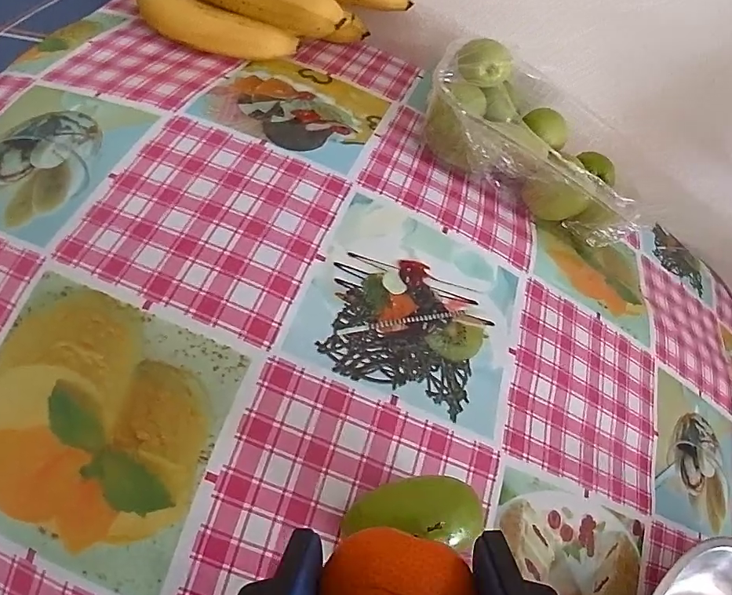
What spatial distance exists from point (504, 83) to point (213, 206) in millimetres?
254

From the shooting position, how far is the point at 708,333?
38.2 cm

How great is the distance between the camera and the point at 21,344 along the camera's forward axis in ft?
0.58

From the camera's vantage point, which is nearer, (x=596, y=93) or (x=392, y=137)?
(x=392, y=137)

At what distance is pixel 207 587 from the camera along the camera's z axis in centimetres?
15.2

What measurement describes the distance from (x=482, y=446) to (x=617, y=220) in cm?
19.1

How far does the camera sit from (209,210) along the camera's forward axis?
24.7 cm

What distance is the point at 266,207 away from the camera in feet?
0.85

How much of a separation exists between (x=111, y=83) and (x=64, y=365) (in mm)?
211

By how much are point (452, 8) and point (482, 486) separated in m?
0.38

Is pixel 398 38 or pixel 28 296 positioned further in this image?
pixel 398 38

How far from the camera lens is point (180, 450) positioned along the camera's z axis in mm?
178

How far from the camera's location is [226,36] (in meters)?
0.32

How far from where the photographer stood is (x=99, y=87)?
0.28 metres

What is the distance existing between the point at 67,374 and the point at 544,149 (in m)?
0.30

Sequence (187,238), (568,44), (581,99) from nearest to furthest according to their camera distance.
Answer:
(187,238) → (568,44) → (581,99)

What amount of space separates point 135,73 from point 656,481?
17.91 inches

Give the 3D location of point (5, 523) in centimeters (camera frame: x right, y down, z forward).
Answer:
(-14.5, 7.7, 13.5)

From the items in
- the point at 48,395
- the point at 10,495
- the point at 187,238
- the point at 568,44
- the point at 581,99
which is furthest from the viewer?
the point at 581,99

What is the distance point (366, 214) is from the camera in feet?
0.92

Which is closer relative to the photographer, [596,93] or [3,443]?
[3,443]

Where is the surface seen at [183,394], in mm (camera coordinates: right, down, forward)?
(-78, 38, 191)

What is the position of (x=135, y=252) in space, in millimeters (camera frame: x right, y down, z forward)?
(-113, -27, 219)
